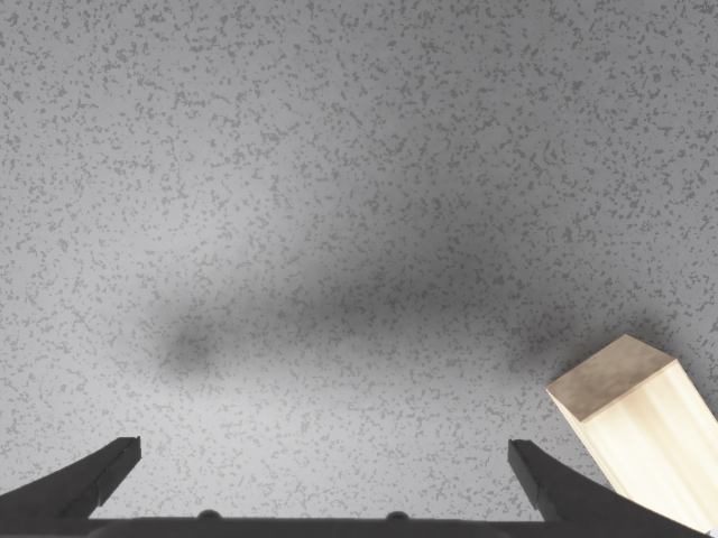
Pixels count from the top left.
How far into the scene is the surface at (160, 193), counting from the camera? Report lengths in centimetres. Approximately 16.7 cm.
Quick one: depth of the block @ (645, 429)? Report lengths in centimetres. I'd estimate 14.9 cm.
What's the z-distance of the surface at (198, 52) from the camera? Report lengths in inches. Looks like 6.4 in.
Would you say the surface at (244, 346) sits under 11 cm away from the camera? no
